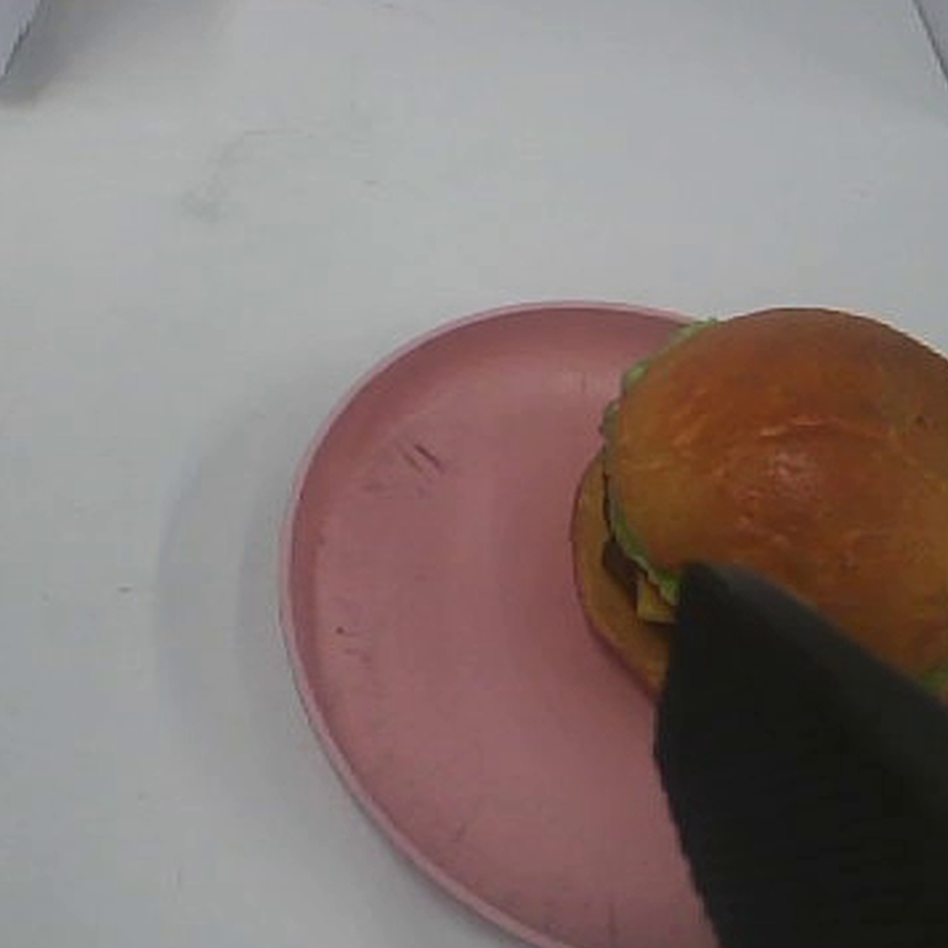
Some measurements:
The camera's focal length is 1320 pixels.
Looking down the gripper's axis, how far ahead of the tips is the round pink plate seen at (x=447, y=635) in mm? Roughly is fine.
229
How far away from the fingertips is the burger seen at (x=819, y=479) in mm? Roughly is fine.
241
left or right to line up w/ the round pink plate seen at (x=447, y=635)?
right
